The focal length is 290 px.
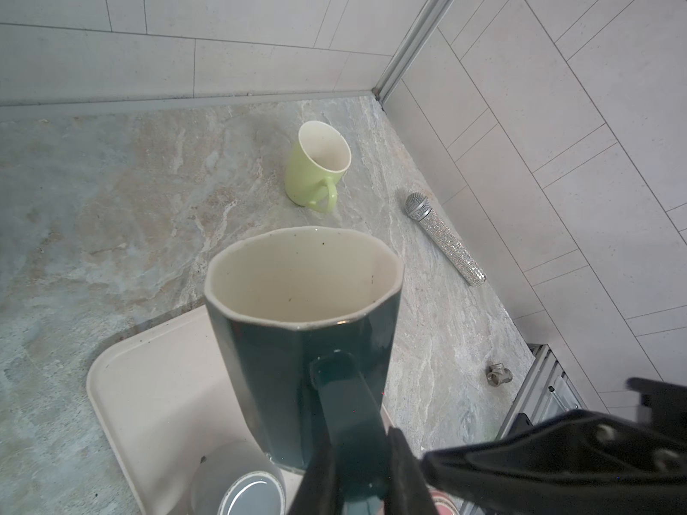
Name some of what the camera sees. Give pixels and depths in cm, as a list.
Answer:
- upside-down grey mug [244, 490]: 22.3 cm

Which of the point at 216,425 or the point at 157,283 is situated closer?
the point at 216,425

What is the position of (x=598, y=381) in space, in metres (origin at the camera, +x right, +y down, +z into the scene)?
(0.592, 0.268, 0.622)

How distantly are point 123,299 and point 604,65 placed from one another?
2.545 feet

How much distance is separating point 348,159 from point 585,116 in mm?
446

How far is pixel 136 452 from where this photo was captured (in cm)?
27.8

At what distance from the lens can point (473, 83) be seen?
24.43 inches

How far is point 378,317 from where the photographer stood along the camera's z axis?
0.346 ft

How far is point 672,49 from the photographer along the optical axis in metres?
0.425

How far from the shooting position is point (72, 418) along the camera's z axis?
27.2cm

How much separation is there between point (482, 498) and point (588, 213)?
662 mm

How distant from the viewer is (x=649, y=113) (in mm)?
457

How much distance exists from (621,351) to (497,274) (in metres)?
0.282

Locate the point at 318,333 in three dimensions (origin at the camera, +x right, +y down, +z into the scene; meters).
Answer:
(-0.008, 0.024, 0.096)

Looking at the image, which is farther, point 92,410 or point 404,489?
point 92,410

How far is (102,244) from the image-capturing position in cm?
34.0

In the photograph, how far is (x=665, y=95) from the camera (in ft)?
1.446
